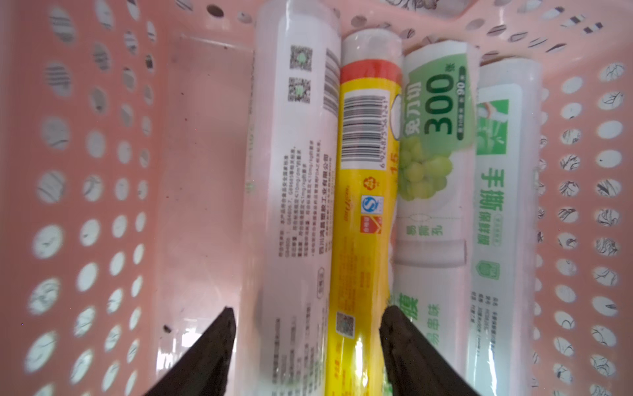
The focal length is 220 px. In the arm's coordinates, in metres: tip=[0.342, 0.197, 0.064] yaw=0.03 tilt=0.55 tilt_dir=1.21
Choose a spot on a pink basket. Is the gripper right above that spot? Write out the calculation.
Pink basket: at (126, 79)
Spot straight below the gripper: (308, 314)
Error right in the image: about -0.078 m
Error up in the image: about 0.095 m
Image right, in the arm's axes = (cos(yaw), sin(yaw)) = (cos(0.03), sin(0.03)) = (1.000, 0.030)
Image up, in the arm's axes = (-sin(yaw), cos(yaw)) = (-0.030, 1.000)
Move = error right * image right + error up * image up = -0.078 * (1.000, 0.030) + 0.095 * (-0.030, 1.000) = (-0.081, 0.093) m
New position = tip + move = (0.342, 0.197) + (-0.081, 0.093) = (0.261, 0.290) m
Distance to move = sqrt((-0.081)^2 + 0.093^2) = 0.123 m
Lined up (within 0.02 m)? 0.123 >= 0.02, so no
